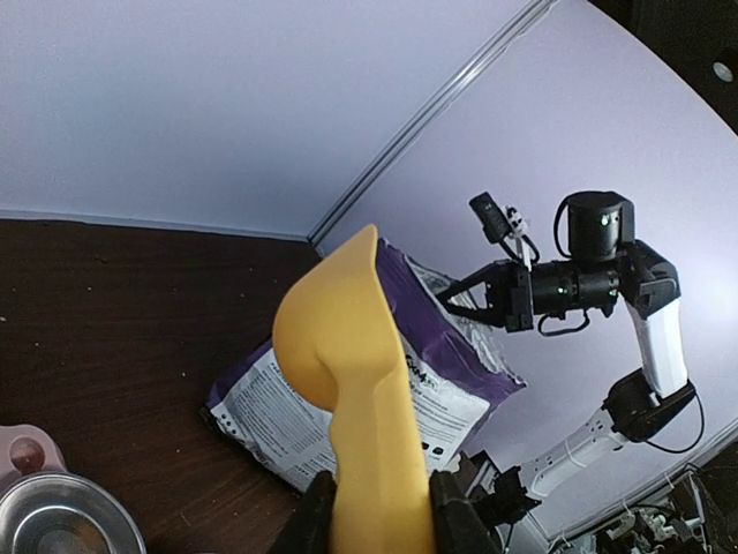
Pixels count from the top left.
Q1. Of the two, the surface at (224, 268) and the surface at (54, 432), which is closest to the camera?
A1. the surface at (54, 432)

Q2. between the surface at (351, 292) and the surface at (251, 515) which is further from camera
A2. the surface at (251, 515)

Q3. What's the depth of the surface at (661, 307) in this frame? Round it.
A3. 0.36 m

